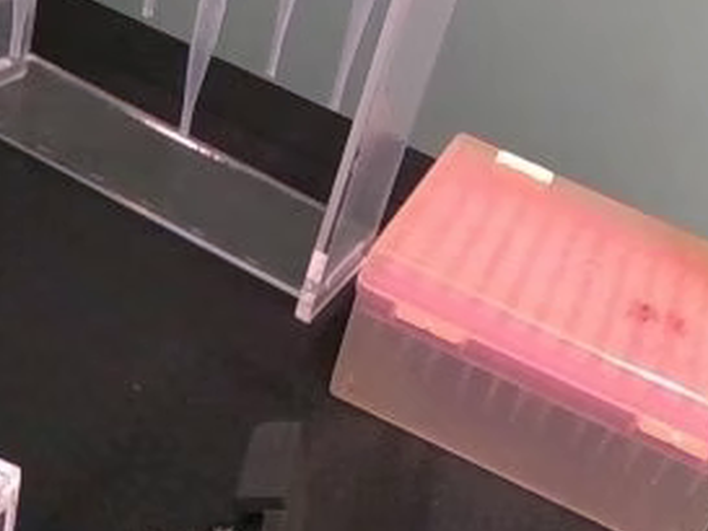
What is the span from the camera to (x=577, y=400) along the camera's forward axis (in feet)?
0.89

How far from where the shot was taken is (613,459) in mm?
279

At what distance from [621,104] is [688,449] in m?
0.47

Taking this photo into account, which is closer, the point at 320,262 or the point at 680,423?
the point at 680,423

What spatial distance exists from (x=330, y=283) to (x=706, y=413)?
0.12 meters

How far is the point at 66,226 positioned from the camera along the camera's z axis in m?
0.33

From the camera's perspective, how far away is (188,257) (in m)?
0.34

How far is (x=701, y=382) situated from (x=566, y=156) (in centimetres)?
48.9

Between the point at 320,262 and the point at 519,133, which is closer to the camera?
the point at 320,262

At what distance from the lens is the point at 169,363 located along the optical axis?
0.981 ft

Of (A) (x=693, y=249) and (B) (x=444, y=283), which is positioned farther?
(A) (x=693, y=249)

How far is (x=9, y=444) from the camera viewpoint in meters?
0.27

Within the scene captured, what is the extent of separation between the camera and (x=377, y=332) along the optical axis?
0.29 metres

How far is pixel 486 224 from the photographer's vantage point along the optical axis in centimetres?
30.4

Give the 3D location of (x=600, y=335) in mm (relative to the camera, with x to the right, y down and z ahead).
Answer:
(66, 19, 274)

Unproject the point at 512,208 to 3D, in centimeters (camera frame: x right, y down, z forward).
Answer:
(4.9, -1.8, 31.3)

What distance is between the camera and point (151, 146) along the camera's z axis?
1.220ft

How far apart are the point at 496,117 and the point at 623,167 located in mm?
100

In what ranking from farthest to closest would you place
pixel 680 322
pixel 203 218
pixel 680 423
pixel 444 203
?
1. pixel 203 218
2. pixel 444 203
3. pixel 680 322
4. pixel 680 423

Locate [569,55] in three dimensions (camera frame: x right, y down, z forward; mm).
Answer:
(151, -147, 697)

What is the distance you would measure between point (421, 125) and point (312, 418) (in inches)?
19.96

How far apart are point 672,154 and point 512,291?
0.47 m

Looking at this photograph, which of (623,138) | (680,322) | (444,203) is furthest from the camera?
(623,138)
